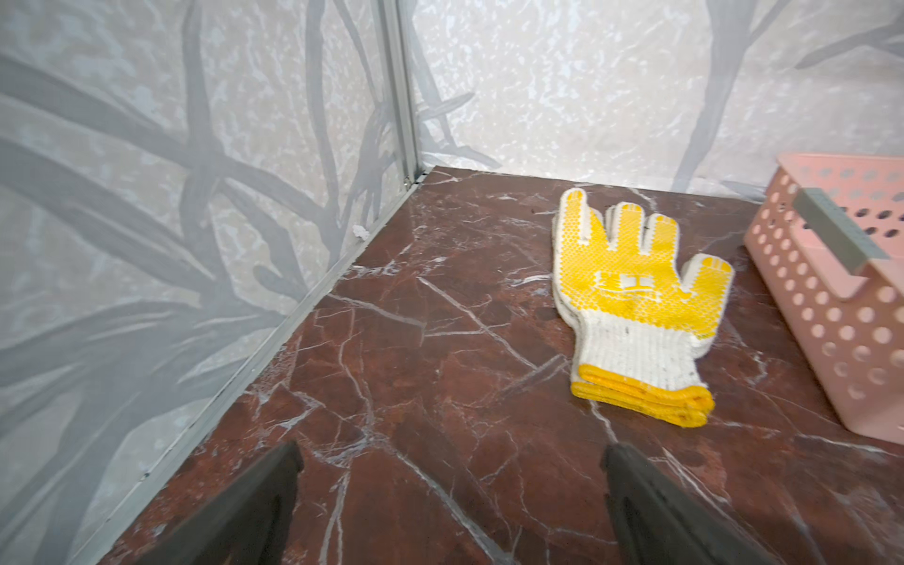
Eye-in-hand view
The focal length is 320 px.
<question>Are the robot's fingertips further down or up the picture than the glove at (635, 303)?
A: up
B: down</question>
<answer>B</answer>
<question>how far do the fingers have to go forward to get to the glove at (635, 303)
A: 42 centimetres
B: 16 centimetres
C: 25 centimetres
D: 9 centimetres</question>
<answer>B</answer>
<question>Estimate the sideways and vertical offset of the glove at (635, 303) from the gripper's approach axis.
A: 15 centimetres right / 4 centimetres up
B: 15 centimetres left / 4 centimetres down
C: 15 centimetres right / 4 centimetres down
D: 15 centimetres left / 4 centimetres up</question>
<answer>C</answer>
